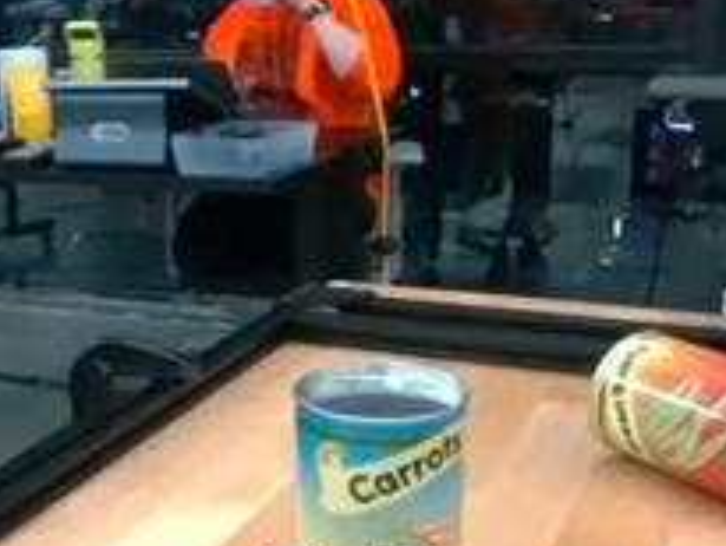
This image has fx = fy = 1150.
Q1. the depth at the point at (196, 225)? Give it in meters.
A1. 2.341 meters

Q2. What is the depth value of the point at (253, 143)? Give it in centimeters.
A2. 211.2 centimeters

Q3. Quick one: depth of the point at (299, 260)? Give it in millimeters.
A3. 2234 millimeters

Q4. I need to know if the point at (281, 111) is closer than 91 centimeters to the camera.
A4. no

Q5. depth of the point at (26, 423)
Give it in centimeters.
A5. 296.0 centimeters

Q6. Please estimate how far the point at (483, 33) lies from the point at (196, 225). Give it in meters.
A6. 1.526 meters

